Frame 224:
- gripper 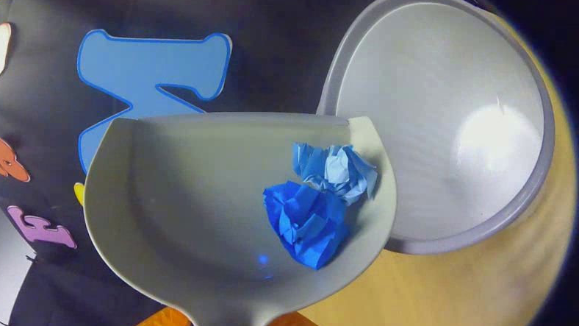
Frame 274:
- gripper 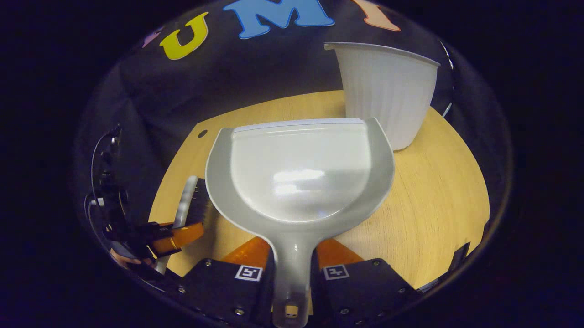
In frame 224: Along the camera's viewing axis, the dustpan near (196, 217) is 16cm out.
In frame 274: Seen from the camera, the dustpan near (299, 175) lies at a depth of 17cm.
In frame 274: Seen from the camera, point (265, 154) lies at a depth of 18cm.
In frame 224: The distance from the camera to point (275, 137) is 19cm.
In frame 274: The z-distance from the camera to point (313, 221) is 15cm.
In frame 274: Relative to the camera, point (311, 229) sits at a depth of 13cm.
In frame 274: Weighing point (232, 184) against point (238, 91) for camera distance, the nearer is point (232, 184).
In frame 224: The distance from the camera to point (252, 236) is 16cm.
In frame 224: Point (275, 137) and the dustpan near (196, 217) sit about 9cm from each other.
